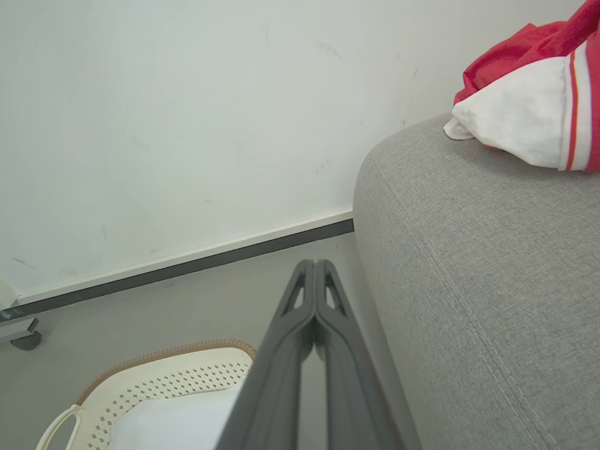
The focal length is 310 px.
Looking through the camera, the point at (534, 111) is about 237 millimeters away.
In this image, the depth of the point at (158, 95) is roughly 623 millimeters.
The image puts the point at (464, 110) at a depth of 289 millimeters.
In this image, the depth of the point at (495, 357) is roughly 174 millimeters.
The point at (159, 156) sits 691 millimeters from the camera.
The range from the camera to the point at (270, 144) is 688 millimeters.
The straight-line distance between the point at (464, 110) and the point at (270, 144) is 460 millimeters.
